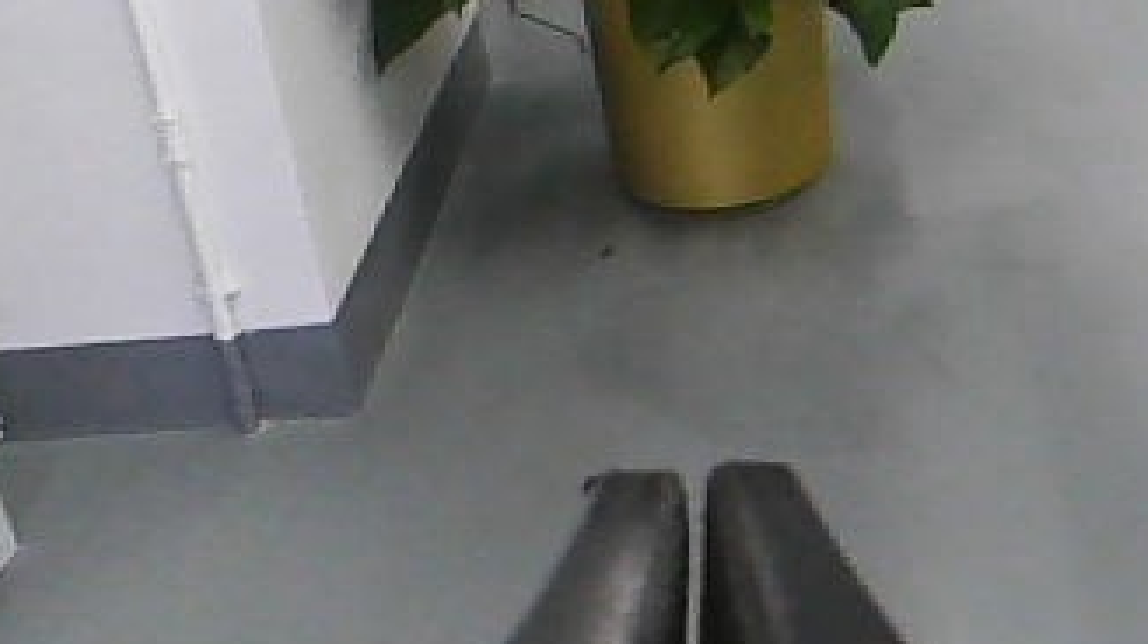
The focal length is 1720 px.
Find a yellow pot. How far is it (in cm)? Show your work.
Pixel: (694, 148)
Opposite edges: (604, 92), (828, 80)
Span in the image = √((828 − 604)² + (92 − 80)²) = 224 px
Actual span ≈ 29.0 cm
Distance = focal length × actual span ÷ span in the image = 1720 × 29.0 ÷ 224 = 222.7 cm
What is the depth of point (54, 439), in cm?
192.6
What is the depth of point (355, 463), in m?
1.82
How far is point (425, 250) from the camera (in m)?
2.25
